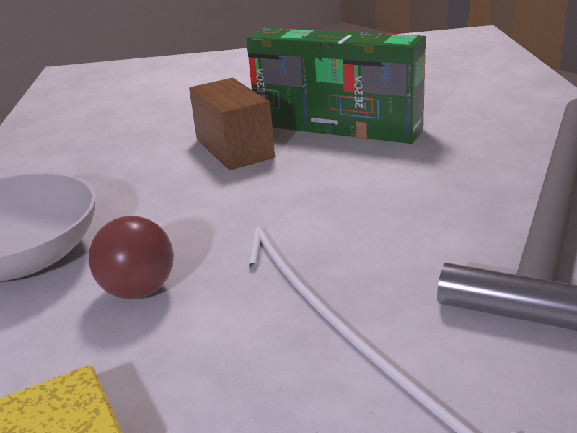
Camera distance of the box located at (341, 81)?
0.672 m.
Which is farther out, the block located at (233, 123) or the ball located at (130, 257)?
The block.
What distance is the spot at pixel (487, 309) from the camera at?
0.429 m.
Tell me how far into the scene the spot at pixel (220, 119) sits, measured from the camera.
0.629 m.
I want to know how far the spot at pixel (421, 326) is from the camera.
0.432 m.
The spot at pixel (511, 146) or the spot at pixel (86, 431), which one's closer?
The spot at pixel (86, 431).
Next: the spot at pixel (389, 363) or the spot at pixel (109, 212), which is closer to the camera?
The spot at pixel (389, 363).
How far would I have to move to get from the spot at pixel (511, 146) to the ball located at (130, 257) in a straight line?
0.383 m.
